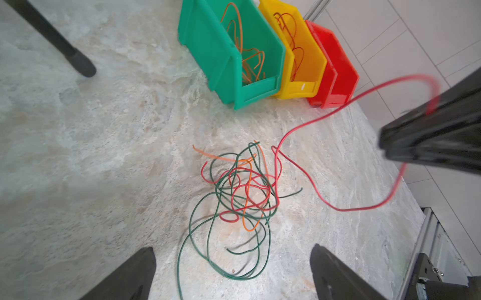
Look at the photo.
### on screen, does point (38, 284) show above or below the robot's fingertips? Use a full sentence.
In the image, point (38, 284) is below the robot's fingertips.

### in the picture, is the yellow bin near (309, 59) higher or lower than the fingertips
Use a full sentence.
The yellow bin near (309, 59) is higher in the picture.

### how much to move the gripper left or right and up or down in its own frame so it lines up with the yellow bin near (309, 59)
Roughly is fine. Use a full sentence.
The alignment correction needed for the yellow bin near (309, 59) in the end effector's frame is 0.16 meters right and 0.10 meters up.

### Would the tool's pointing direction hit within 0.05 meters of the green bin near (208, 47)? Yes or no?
no

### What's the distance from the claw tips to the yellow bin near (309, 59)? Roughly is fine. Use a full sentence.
From the fingertips, the distance to the yellow bin near (309, 59) comes to 0.39 meters.

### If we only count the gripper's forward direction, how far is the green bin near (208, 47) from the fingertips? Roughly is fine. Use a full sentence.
To be level with the green bin near (208, 47), the gripper must still advance 0.22 meters.

